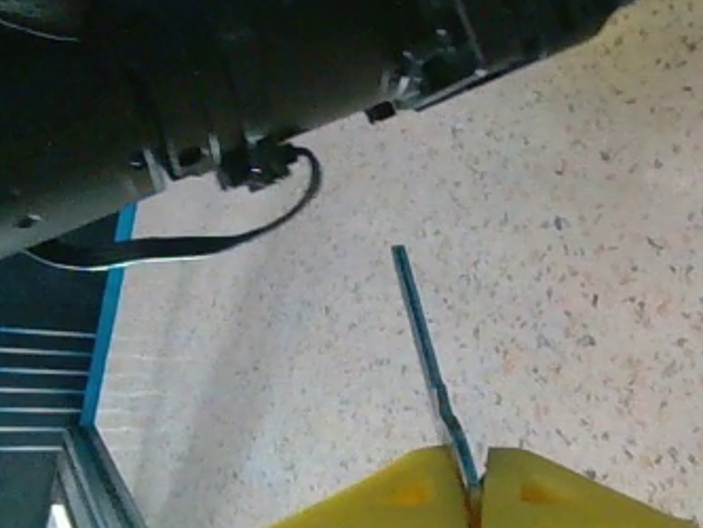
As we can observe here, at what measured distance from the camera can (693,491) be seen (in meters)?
0.197

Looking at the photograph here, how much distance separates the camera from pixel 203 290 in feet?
1.774

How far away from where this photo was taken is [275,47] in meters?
0.160

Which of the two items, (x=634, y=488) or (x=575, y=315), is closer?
(x=634, y=488)

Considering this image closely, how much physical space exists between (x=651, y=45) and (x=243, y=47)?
0.126 meters

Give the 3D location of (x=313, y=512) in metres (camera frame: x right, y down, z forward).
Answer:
(-0.003, 0.023, 0.080)

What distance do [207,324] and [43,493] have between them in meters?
0.417

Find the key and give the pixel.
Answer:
(427, 370)

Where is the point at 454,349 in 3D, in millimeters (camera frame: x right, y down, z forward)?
(37, 30, 292)

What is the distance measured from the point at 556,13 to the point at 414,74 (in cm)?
3.4

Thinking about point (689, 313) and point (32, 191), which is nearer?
point (32, 191)

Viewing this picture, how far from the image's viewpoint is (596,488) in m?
0.080

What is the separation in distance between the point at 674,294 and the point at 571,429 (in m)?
0.053

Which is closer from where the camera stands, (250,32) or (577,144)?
(250,32)

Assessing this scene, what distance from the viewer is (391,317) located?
1.094 feet

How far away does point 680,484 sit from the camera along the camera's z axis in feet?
0.658

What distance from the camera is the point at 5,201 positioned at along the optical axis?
150 millimetres

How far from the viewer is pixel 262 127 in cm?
16.8
